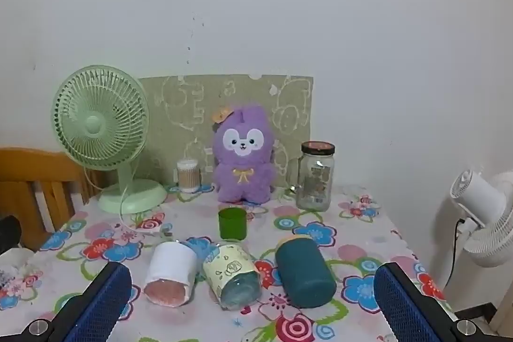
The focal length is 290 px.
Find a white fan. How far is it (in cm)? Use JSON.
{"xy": [502, 207], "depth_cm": 56.1}
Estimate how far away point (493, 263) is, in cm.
54.6
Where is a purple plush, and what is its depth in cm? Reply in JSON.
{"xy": [243, 141], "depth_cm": 64.0}
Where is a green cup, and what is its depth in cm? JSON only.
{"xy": [232, 219], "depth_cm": 50.1}
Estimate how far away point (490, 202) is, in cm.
57.1
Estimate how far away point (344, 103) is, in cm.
68.3
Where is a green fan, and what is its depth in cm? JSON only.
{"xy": [99, 113], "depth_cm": 48.0}
